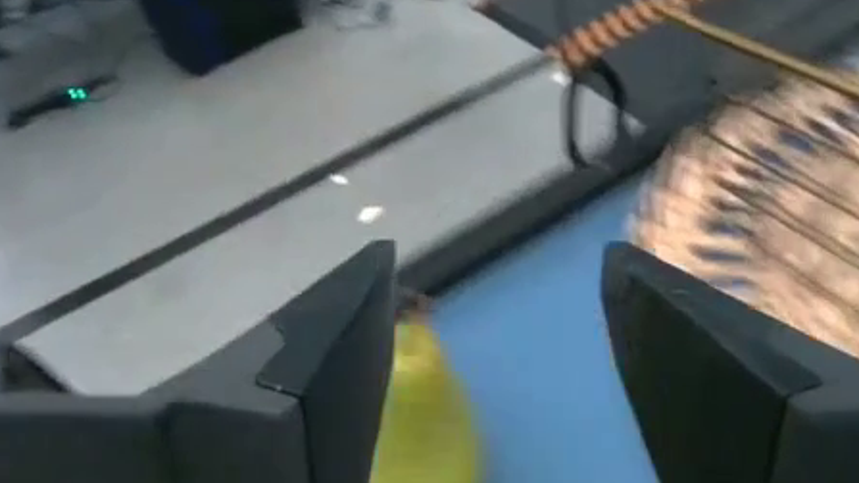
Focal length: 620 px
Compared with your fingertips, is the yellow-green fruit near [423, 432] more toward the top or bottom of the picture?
bottom

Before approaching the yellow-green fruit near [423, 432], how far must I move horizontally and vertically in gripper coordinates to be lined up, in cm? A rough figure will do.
2 centimeters left / 10 centimeters down

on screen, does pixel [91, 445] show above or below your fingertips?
below

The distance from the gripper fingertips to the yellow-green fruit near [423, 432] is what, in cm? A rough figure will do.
13 centimeters

